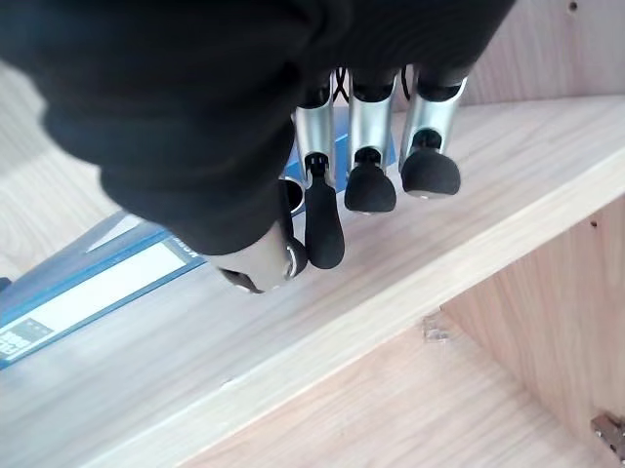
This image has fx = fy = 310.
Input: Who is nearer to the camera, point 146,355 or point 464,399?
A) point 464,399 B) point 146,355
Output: B
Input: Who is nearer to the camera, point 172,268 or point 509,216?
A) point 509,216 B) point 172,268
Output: A
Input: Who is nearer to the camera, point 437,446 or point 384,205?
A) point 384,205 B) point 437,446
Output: A
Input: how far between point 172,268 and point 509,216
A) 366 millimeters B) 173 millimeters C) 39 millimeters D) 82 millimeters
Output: B
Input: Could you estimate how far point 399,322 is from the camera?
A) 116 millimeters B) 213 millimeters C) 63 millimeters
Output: A
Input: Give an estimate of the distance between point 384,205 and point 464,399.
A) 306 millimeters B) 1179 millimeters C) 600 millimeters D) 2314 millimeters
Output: A
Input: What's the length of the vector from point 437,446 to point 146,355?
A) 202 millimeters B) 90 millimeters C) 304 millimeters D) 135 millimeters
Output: C
